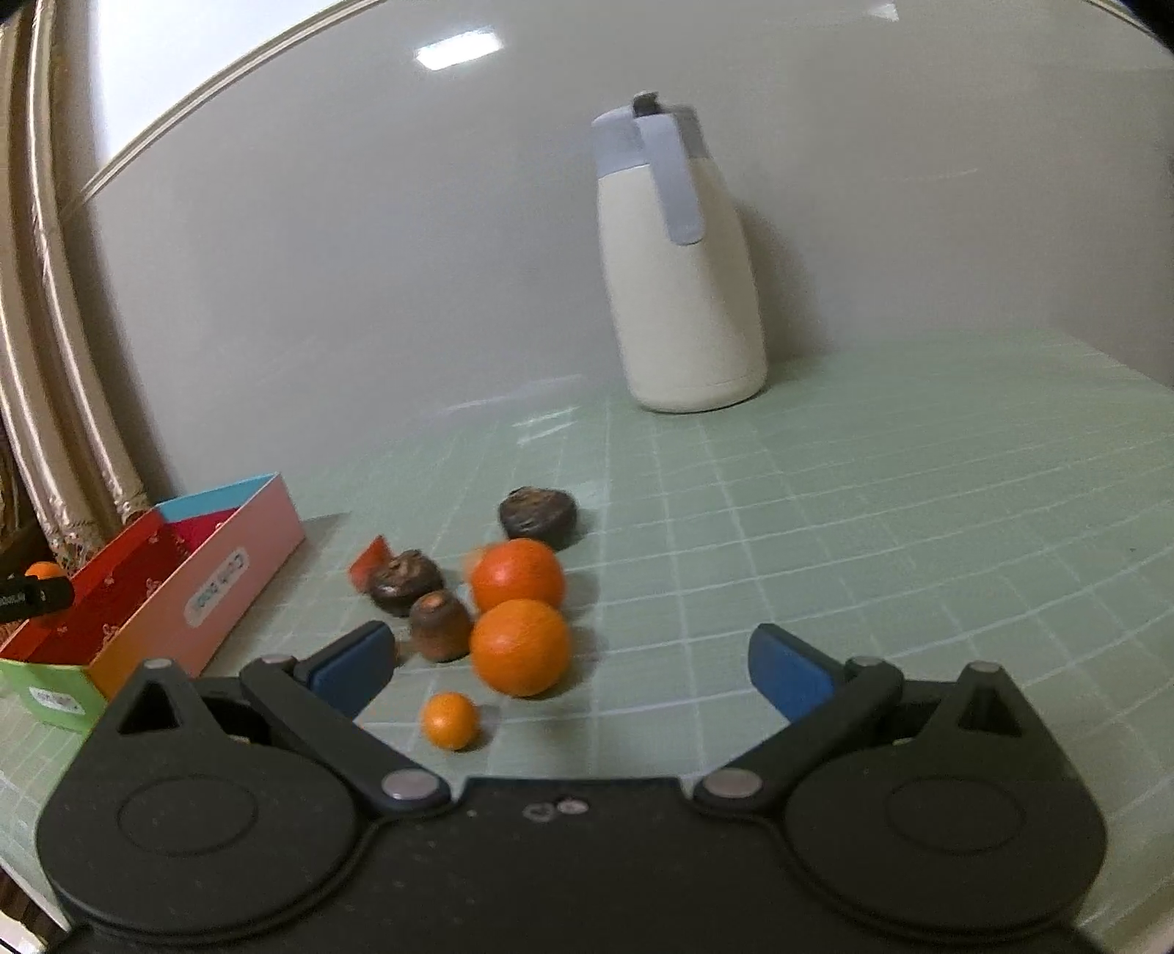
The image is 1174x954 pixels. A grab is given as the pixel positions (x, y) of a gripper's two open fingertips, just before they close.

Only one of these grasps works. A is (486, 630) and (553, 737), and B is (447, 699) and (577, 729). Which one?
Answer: A

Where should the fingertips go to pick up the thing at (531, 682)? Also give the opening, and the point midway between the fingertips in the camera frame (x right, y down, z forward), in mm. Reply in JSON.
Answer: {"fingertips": [[462, 652], [606, 692]], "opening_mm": 74, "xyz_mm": [-19, 70, 213]}

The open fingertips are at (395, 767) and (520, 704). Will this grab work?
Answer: No

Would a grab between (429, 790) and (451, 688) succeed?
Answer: Yes

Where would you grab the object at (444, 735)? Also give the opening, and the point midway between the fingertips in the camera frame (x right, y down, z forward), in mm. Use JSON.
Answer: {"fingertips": [[395, 740], [527, 729]], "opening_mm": 56, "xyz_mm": [-44, 91, 192]}

